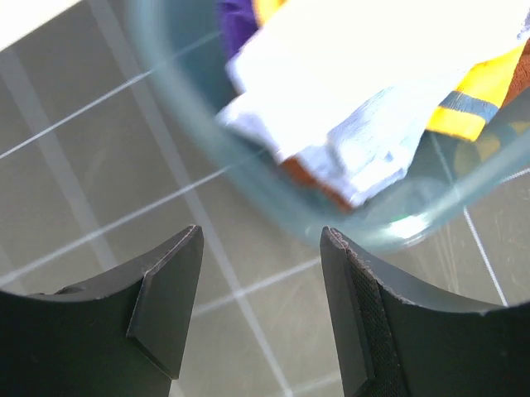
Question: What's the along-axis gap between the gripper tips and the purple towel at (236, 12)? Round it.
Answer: 0.18 m

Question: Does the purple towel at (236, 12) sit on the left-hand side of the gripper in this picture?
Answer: yes

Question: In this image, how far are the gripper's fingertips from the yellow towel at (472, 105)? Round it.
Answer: 0.17 m

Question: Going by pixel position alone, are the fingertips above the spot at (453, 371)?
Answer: yes

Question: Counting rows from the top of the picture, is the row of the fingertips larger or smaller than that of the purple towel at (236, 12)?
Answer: larger

